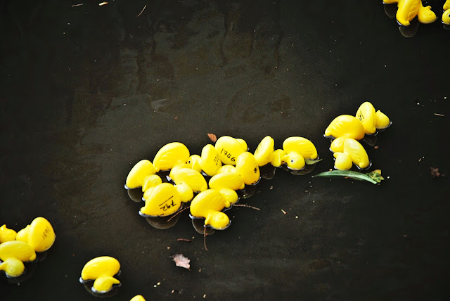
Say the depth of the green leafy stem floating at (354, 175). Answer in cm.

approximately 109.5 centimetres

Say the depth of the yellow rubber duck at (165, 199). Answer in cm.

approximately 104.5 centimetres

Say the depth of the spot at pixel (105, 3). Answer in cm.

approximately 139.8 centimetres

Say the depth of the yellow duck near edge at (101, 273). Answer in cm.

approximately 99.0 centimetres

Say the depth of the spot at pixel (47, 167). Answer in cm.

approximately 113.5 centimetres

Say the depth of the spot at pixel (294, 214). Answer in cm.

approximately 105.6 centimetres

